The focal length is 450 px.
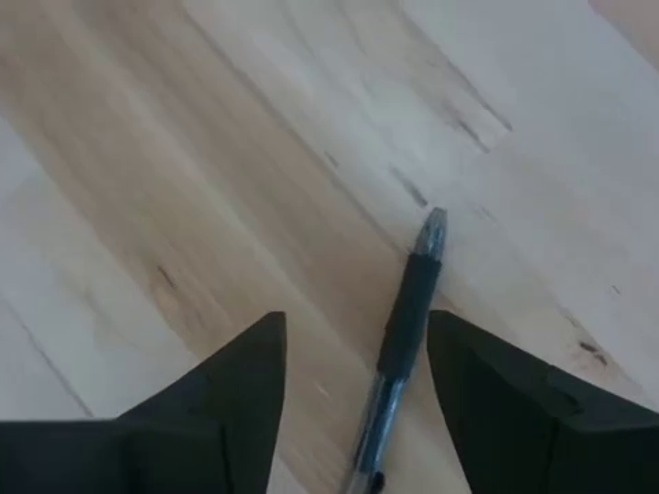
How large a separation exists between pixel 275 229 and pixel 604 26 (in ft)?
0.408

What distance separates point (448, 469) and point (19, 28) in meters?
0.219

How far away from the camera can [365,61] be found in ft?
0.492

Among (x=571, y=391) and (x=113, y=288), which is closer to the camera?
(x=571, y=391)

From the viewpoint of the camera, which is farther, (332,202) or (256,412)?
(332,202)

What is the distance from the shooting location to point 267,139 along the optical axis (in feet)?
0.500

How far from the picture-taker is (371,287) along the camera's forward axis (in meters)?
0.149

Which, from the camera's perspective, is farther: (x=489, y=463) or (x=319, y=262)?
(x=319, y=262)

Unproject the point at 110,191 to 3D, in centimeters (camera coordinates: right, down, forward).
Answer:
(-7.9, -2.0, 15.7)

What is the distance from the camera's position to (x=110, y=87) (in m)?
0.158

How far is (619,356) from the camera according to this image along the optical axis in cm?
14.2

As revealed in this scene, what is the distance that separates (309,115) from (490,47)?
63mm

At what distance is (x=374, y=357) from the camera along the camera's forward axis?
0.148 metres

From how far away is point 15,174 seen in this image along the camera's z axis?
16.0 centimetres

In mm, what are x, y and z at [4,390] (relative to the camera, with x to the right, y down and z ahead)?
(-121, 53, 159)

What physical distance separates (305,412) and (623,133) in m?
0.137

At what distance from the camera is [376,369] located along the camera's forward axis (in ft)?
0.482
